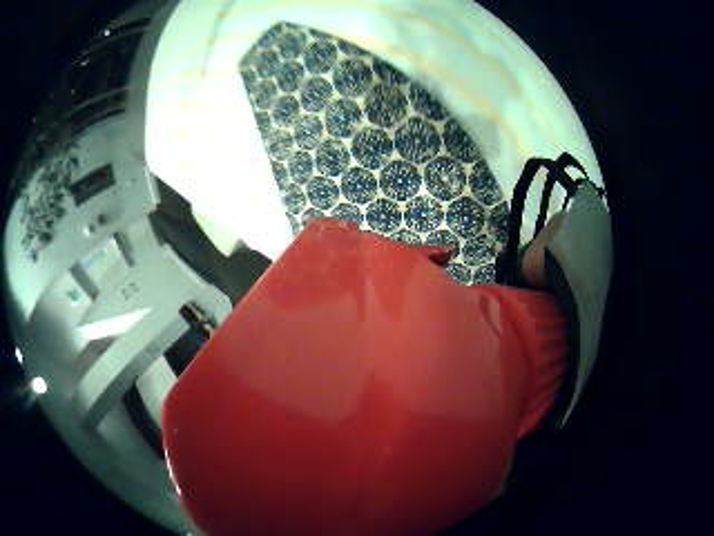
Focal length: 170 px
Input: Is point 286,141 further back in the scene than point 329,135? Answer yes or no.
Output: yes
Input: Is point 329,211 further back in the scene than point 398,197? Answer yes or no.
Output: yes
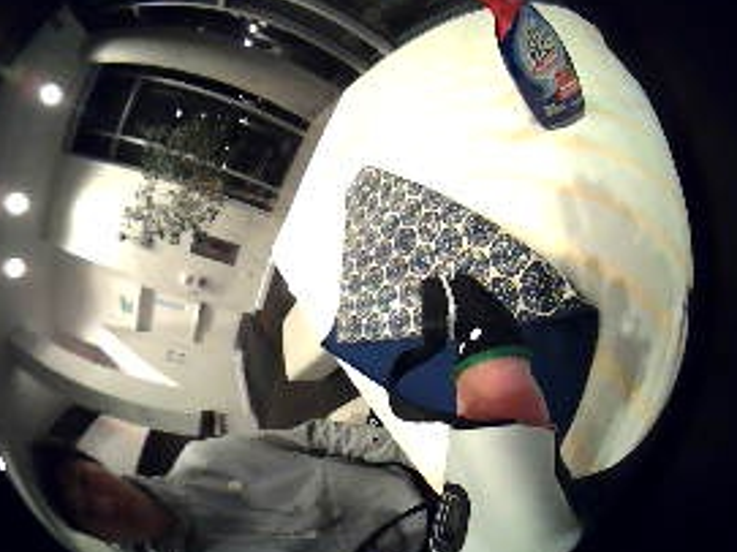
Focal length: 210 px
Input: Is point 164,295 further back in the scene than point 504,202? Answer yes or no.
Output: yes
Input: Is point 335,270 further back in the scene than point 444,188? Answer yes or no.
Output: yes
